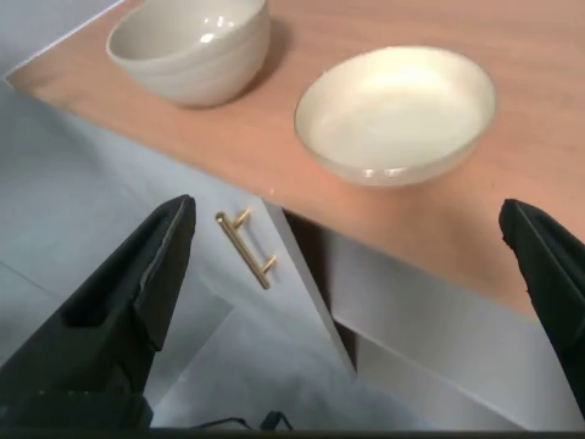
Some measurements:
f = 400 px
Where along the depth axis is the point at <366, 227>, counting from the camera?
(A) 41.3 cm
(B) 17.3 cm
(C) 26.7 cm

C

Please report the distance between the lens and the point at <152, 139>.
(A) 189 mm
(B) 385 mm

B

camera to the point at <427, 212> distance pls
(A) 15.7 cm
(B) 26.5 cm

B

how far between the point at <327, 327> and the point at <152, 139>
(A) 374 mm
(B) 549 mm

A

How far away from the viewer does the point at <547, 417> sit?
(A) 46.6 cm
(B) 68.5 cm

A

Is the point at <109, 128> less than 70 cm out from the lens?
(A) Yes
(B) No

A

